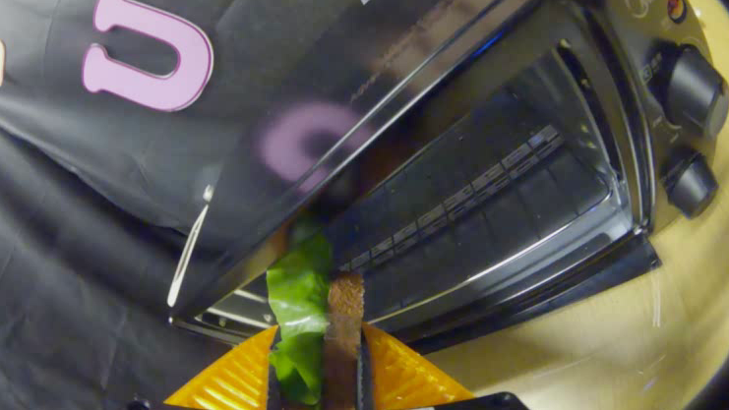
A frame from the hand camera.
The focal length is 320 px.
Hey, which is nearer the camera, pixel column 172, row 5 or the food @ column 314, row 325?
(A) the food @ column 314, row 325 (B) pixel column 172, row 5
(A) the food @ column 314, row 325
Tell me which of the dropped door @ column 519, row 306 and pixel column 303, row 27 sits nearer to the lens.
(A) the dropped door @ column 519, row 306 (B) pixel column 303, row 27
(A) the dropped door @ column 519, row 306
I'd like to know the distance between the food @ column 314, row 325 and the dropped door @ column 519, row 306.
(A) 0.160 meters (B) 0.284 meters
(A) 0.160 meters
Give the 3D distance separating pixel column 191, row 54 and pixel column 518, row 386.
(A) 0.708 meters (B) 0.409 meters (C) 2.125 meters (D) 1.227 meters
(A) 0.708 meters
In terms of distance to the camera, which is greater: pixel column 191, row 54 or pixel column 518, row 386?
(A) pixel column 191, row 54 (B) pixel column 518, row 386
(A) pixel column 191, row 54
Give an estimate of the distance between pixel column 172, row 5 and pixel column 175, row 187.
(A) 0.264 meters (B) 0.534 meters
(B) 0.534 meters
